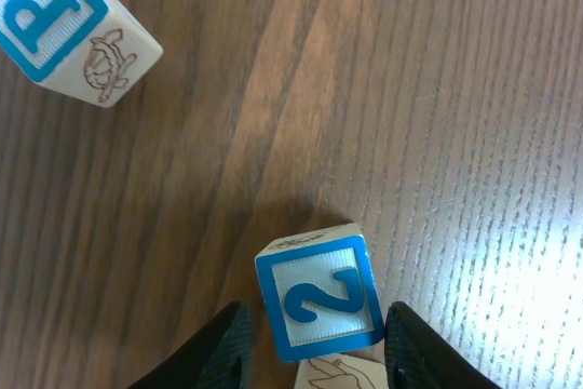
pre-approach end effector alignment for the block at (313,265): 0.1 cm to the right; 1.6 cm up
